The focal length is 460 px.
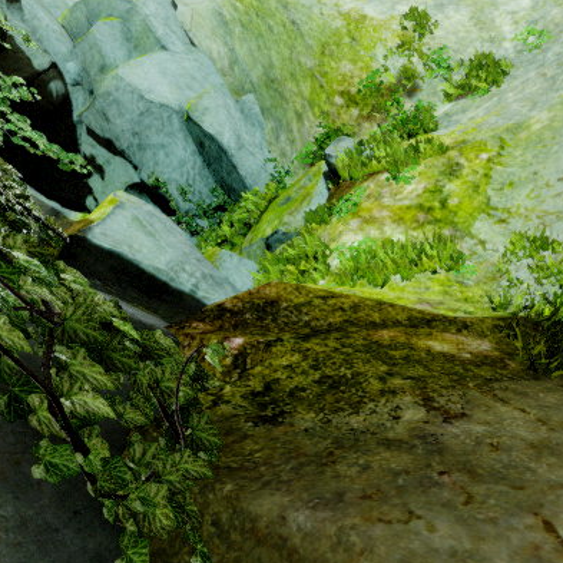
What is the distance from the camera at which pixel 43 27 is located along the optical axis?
458 inches

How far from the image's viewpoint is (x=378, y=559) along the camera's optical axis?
1.36 metres

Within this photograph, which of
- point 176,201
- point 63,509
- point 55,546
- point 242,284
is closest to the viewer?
point 55,546

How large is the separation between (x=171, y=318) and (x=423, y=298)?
264 centimetres

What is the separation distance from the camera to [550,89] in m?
7.08

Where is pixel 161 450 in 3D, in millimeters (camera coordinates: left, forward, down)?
(425, 1742, 618)

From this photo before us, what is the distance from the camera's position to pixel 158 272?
17.1 ft

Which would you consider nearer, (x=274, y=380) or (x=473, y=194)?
(x=274, y=380)

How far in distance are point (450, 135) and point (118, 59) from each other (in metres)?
8.41

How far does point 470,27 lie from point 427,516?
11.4m

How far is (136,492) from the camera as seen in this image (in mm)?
1468

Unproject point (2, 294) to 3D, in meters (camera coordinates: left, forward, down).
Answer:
(0.88, 1.60, 0.04)

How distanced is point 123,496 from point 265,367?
116 cm

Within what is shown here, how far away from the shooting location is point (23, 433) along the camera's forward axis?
1549mm

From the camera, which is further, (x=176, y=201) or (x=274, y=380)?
(x=176, y=201)

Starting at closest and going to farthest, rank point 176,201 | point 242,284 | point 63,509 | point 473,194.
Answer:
point 63,509 < point 473,194 < point 242,284 < point 176,201

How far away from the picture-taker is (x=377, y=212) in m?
6.58

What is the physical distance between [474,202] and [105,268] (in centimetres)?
465

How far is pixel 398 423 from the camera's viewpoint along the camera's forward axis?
86.2 inches

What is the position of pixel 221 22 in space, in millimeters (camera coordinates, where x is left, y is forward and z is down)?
(1430, 11918, -6556)

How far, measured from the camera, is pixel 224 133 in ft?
36.9

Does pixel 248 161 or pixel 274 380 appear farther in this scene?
pixel 248 161

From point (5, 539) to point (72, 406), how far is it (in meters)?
0.35
